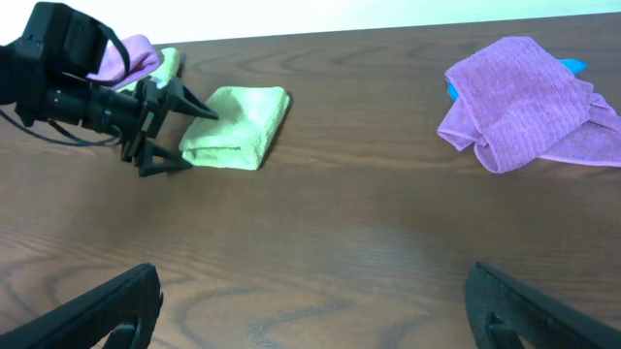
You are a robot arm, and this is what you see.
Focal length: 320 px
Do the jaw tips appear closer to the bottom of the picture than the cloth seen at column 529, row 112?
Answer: Yes
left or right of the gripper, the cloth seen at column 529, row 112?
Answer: Right
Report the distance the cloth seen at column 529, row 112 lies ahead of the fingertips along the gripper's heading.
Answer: 0.311 metres
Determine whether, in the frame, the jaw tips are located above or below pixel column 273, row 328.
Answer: Above
